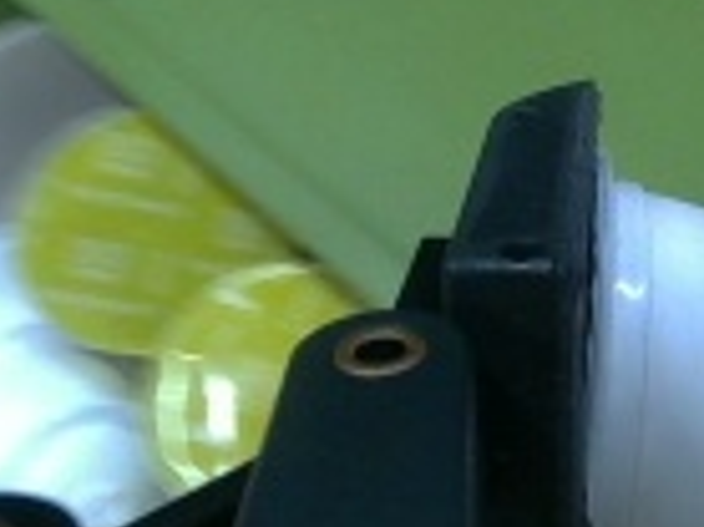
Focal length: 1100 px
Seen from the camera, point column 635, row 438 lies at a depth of 84 millimeters.
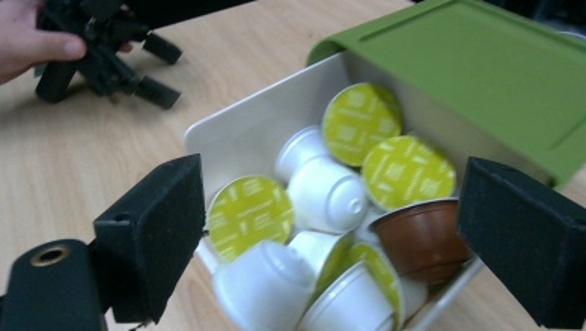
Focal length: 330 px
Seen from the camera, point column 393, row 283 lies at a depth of 182 millimeters.
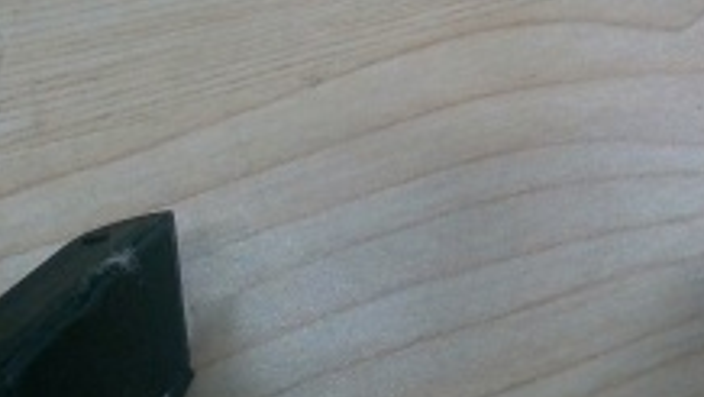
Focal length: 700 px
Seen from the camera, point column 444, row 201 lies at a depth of 133 millimeters.
